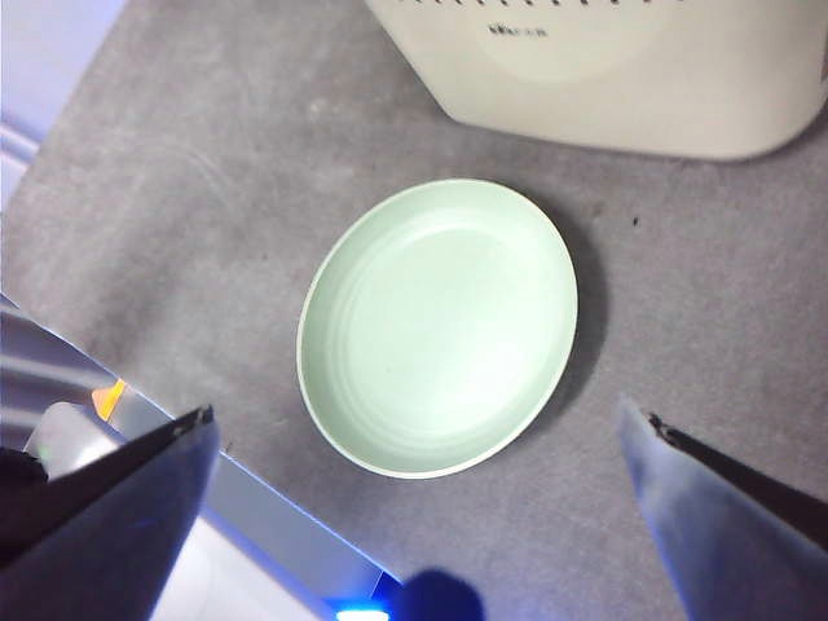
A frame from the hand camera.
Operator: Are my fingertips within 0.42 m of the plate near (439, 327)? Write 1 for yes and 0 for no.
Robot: 1
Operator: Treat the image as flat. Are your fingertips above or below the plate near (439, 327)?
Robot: below
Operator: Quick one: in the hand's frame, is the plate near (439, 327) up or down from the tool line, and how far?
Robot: 0.080 m down
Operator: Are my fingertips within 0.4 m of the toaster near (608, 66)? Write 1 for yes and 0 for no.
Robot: 1
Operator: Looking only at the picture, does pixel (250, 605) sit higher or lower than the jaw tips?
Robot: lower
